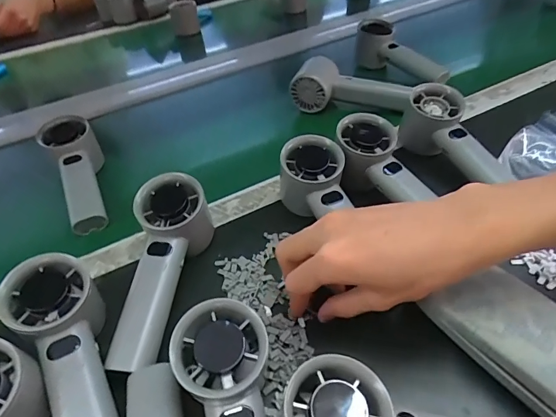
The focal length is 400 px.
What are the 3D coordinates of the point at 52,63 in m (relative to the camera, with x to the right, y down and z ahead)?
(-0.612, -0.394, 1.079)

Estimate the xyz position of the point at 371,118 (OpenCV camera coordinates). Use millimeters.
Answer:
(92, -89, 389)

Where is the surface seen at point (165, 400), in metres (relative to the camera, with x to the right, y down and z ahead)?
(-0.069, 0.119, 0.246)

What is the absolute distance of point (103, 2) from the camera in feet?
3.057

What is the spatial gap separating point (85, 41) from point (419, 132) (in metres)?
0.931

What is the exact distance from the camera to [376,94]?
1.657 ft

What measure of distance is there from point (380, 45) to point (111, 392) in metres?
0.554

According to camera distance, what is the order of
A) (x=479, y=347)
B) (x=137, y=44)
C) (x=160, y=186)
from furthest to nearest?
(x=137, y=44) > (x=160, y=186) > (x=479, y=347)

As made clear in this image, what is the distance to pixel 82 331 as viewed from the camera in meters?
0.273

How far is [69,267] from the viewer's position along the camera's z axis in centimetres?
28.6

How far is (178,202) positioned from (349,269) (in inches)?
6.58

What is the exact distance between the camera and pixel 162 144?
2.510ft

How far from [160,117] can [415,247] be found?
0.598 m

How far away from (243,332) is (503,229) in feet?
0.534

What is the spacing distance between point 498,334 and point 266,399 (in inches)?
6.18

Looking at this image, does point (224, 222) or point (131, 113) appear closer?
point (224, 222)

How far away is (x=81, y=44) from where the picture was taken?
3.340 ft

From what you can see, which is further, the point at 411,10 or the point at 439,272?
the point at 411,10

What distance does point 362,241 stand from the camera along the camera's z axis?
0.780ft

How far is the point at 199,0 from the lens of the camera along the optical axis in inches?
45.64

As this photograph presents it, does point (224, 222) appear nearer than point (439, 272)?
No

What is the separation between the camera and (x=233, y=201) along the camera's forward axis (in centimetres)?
40.8

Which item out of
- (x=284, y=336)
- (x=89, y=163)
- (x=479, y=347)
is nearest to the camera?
(x=479, y=347)
